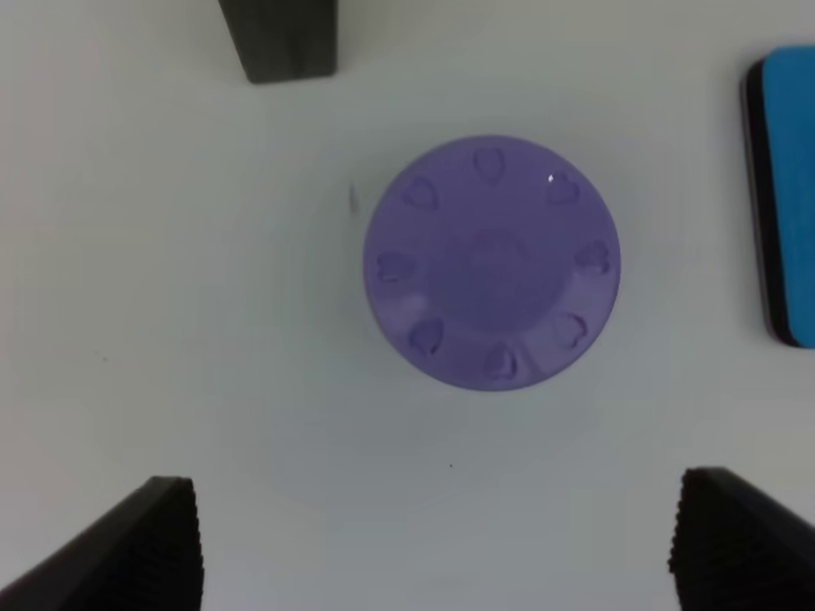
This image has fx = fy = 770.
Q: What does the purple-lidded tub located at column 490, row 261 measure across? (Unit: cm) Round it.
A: 7 cm
